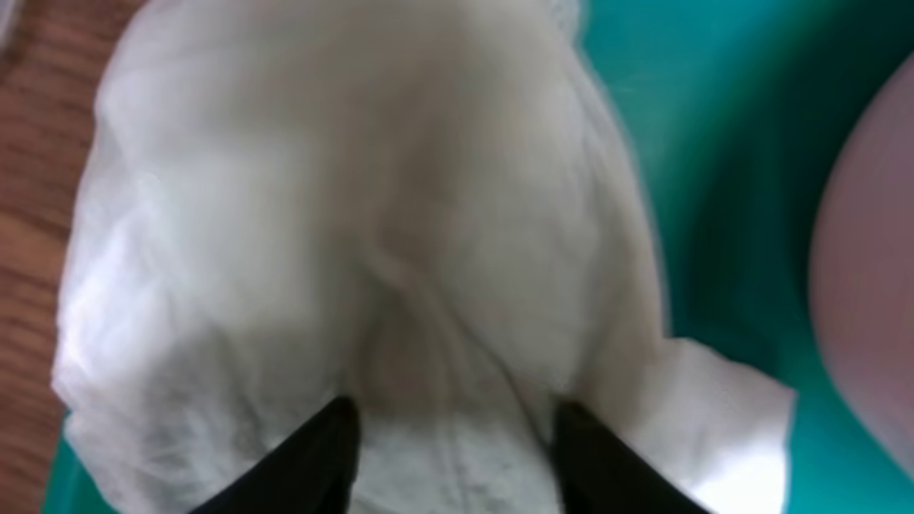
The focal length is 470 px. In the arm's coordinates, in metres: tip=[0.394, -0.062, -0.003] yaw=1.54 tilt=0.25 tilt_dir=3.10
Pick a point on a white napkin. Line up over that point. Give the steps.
White napkin: at (363, 229)
Spot straight below the gripper: (453, 419)
Offset right in the image ≈ -0.017 m
Offset up in the image ≈ 0.039 m
Image right, in the arm's axes = (cos(yaw), sin(yaw)) = (cos(1.54), sin(1.54)) = (0.031, 1.000)
Image up, in the arm's axes = (-sin(yaw), cos(yaw)) = (-1.000, 0.031)
Move = offset right · image right + offset up · image up = -0.017 · (0.031, 1.000) + 0.039 · (-1.000, 0.031) = (-0.040, -0.016) m
Goal = tip + move = (0.394, -0.062) + (-0.040, -0.016) = (0.354, -0.078) m
Length of the move = √((-0.040)² + (-0.016)²) = 0.043 m
Lined up before the move (within 0.02 m)? 0.043 ≥ 0.02, so no
